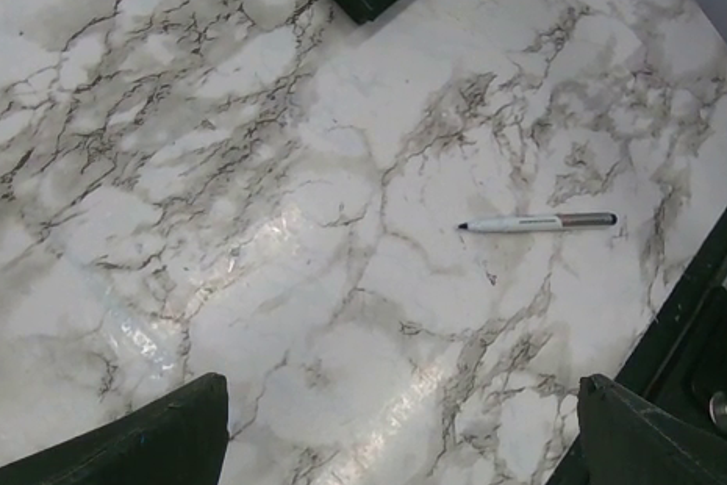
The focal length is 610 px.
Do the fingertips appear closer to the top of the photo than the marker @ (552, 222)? No.
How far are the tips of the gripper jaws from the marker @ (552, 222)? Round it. 28 centimetres.
